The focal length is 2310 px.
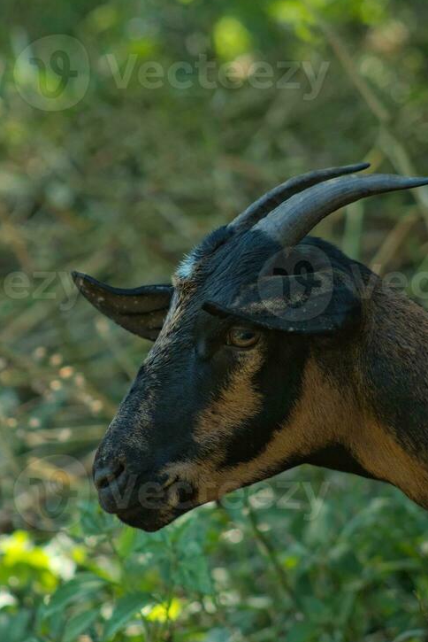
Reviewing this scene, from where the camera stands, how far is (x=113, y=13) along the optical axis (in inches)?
685

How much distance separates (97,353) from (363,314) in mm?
6866

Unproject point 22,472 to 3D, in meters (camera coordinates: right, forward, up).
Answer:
(-0.83, 10.06, -0.66)

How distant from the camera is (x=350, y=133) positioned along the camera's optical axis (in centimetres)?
1540

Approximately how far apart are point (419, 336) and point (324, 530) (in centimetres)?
240

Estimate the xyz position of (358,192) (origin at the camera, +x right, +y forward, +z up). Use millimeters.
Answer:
(337, 5379, 299)

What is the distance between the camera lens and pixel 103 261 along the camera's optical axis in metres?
13.2

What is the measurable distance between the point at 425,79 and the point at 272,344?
10691 millimetres

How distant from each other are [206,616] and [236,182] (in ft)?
22.2

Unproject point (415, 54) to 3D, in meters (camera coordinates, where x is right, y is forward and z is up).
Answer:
(1.43, 16.37, 1.89)

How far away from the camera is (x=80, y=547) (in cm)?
786

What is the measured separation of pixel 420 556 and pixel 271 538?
3.06ft

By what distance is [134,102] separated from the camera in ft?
53.9

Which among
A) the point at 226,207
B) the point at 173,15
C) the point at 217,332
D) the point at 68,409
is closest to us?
the point at 217,332

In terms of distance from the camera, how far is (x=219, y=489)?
5556 mm

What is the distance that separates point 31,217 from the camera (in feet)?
49.7

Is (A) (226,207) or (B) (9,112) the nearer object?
(A) (226,207)

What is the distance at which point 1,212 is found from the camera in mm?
10794

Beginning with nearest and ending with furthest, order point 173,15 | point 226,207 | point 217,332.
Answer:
1. point 217,332
2. point 226,207
3. point 173,15

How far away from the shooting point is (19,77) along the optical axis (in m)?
17.0

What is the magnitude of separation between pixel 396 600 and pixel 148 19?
30.9ft

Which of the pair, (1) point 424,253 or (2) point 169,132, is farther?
(2) point 169,132

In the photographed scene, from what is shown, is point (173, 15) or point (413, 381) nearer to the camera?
point (413, 381)
